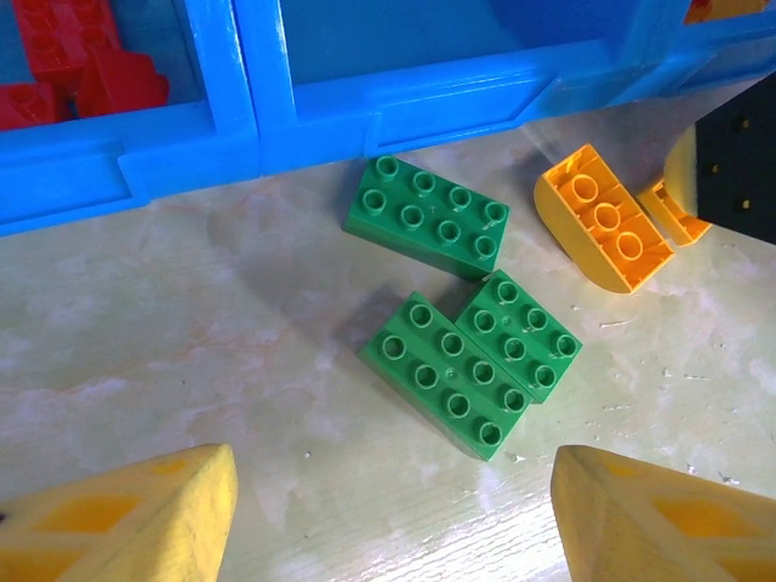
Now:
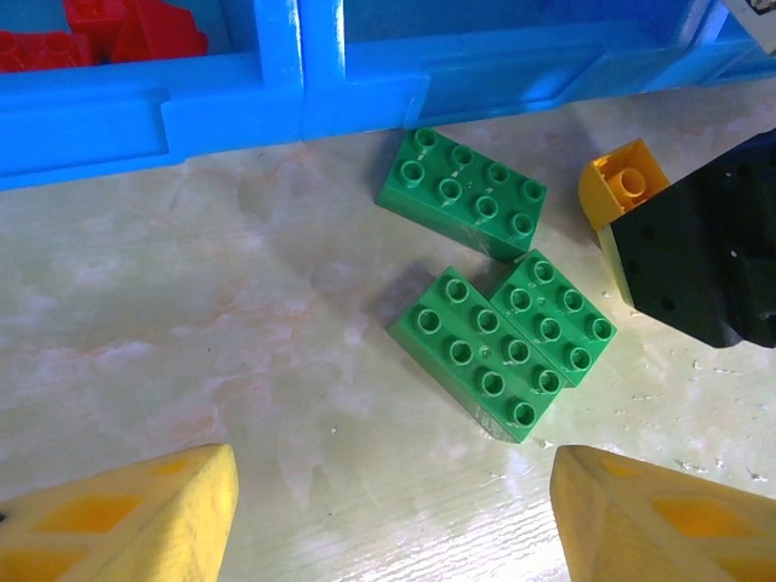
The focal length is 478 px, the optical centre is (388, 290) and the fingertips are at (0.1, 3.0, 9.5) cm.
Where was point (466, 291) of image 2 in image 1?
[430, 316]
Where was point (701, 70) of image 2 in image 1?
[660, 83]
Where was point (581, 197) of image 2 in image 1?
[539, 210]
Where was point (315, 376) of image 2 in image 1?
[287, 403]
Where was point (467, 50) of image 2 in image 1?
[421, 82]
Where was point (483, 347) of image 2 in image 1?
[449, 369]
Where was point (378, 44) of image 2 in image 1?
[331, 83]
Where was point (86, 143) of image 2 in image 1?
[51, 195]
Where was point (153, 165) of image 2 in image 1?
[119, 209]
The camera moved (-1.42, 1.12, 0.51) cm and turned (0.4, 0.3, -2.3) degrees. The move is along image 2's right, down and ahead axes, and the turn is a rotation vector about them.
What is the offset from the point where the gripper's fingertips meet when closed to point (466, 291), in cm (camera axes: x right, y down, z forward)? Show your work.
Match in image 1: (430, 316)
Lens distortion: small
Corrected for the turn = (430, 316) rotated by (-0.4, -0.3, 2.3) degrees = (426, 321)
Disparity in x = 426 - 466 = -40 px
Pixels from centre = 426 - 388 = 38 px
Depth = (focal length * move right - pixels from centre * move ahead) / disparity = (478 * (-1.42) - 38 * 0.51) / (-40) = (-678.76 - 19.38) / (-40) = -698.14 / (-40) = 17.5 cm
Right of the camera = (x - centre x) * depth / focal length = (466 - 388) * 17.5 / 478 = 2.9 cm
Down from the camera = (y - centre y) * depth / focal length = (291 - 290) * 17.5 / 478 = 0.0 cm
From the fingertips = (right, down, depth) - fingertips = (2.9, 0.0, 17.5) - (0.1, 3.0, 9.5) = (2.8, -3.0, 8.0) cm
Between the fingers? no
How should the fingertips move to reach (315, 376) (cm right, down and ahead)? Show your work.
Match in image 1: (287, 403)
Lens distortion: small
Corrected for the turn = (287, 403) rotated by (-0.4, -0.3, 2.3) degrees = (280, 402)
Disparity in x = 280 - 315 = -35 px
Pixels from centre = 280 - 388 = -108 px
Depth = (focal length * move right - pixels from centre * move ahead) / disparity = (478 * (-1.42) - (-108) * 0.51) / (-35) = (-678.76 - (-55.08)) / (-35) = -623.68 / (-35) = 17.8 cm
Right of the camera = (x - centre x) * depth / focal length = (315 - 388) * 17.8 / 478 = -2.7 cm
Down from the camera = (y - centre y) * depth / focal length = (376 - 290) * 17.8 / 478 = 3.2 cm
From the fingertips = (right, down, depth) - fingertips = (-2.7, 3.2, 17.8) - (0.1, 3.0, 9.5) = (-2.8, 0.2, 8.3) cm
Between the fingers? no
